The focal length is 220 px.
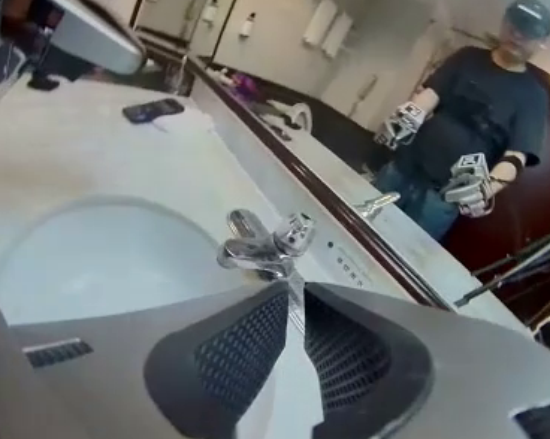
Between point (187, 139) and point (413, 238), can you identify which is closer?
point (187, 139)

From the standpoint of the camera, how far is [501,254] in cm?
103.0

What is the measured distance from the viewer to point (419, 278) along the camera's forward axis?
0.986ft

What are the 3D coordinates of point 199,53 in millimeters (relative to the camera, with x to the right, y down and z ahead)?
(-499, -994, 1122)

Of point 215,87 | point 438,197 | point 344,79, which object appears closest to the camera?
point 215,87

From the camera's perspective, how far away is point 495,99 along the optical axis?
0.52 metres

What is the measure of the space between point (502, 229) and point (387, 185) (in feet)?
2.94

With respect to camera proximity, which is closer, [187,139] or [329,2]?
[187,139]

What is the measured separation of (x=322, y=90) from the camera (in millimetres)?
1799

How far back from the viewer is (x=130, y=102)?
576 mm

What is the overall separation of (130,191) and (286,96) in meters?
1.64

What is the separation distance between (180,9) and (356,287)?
6.253ft

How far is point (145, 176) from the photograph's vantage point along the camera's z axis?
0.41m

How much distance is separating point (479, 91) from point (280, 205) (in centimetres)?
86.8

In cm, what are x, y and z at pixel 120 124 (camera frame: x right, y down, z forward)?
(-39.6, -21.6, 48.0)

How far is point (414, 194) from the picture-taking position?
85.7cm

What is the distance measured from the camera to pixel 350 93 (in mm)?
1678
